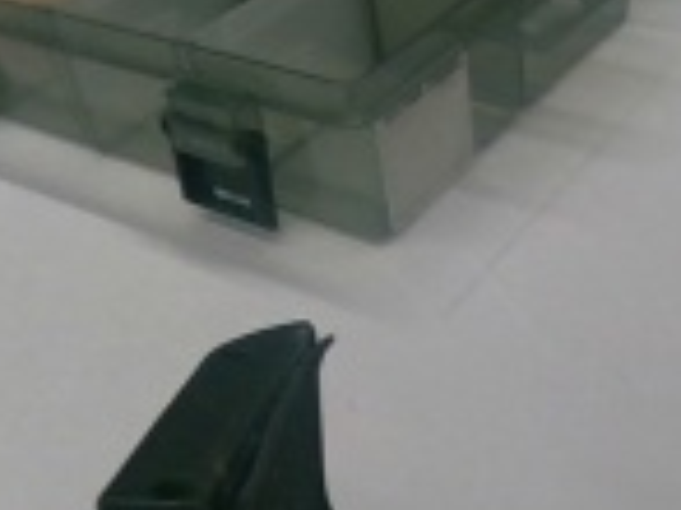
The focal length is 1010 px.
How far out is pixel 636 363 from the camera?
0.19 m

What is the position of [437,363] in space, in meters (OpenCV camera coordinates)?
(0.020, 0.022, 0.202)

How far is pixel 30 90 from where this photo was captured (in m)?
0.29

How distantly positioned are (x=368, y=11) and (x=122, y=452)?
138 mm

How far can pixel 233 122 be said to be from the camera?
8.90 inches

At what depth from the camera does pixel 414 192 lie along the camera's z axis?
0.23m

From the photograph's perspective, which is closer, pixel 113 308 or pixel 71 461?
pixel 71 461

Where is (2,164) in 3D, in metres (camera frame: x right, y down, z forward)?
(-0.090, -0.023, 0.292)

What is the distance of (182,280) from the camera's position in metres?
0.24

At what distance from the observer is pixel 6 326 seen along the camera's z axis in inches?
9.28

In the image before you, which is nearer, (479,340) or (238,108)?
(479,340)

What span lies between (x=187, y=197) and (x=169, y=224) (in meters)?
0.01

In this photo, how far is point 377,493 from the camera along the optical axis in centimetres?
17.8

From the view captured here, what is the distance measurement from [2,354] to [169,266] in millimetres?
41

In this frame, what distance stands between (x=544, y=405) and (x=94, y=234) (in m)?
0.12

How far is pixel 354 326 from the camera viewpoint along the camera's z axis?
0.705 ft

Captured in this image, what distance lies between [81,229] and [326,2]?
83 millimetres

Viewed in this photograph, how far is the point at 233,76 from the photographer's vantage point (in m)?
0.23

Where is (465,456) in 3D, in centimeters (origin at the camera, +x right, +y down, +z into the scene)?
(2.3, 3.7, 18.1)

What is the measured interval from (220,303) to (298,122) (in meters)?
0.04
